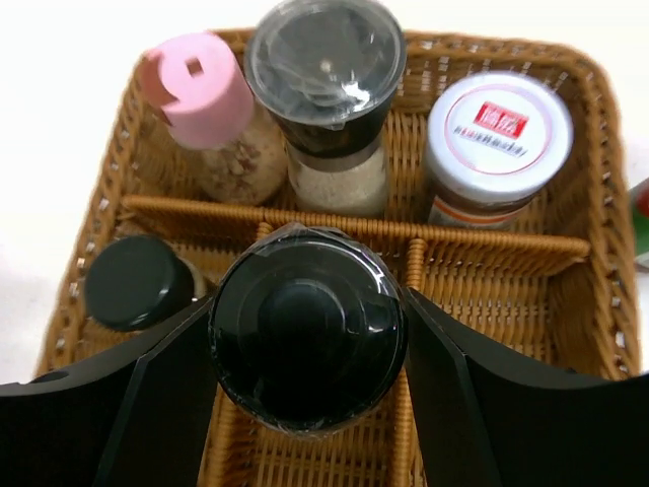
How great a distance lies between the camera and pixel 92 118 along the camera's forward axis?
0.325 metres

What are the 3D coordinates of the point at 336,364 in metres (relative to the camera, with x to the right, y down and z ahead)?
(0.003, 0.031, 0.105)

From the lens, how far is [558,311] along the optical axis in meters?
0.231

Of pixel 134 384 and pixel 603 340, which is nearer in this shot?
pixel 134 384

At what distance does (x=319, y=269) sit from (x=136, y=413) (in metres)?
0.056

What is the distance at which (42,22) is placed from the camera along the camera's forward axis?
1.188 feet

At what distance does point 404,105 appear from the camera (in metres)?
0.281

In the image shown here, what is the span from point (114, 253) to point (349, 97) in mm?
113

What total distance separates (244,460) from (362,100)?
194mm

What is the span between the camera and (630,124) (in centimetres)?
28.2

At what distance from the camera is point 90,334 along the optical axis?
223 mm

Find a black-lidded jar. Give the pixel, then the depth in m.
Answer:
(308, 304), 0.106 m

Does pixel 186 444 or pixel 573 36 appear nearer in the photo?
pixel 186 444

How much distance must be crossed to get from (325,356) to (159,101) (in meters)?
0.146

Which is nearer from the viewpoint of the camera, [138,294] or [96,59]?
[138,294]

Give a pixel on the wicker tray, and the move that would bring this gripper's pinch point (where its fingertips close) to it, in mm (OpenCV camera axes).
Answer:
[488,249], offset (91, -18, 62)

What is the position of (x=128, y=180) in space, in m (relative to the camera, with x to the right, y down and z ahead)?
(-0.121, -0.041, 0.243)

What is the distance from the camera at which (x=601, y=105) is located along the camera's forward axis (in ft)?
0.723

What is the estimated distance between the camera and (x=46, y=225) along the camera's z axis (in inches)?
11.78
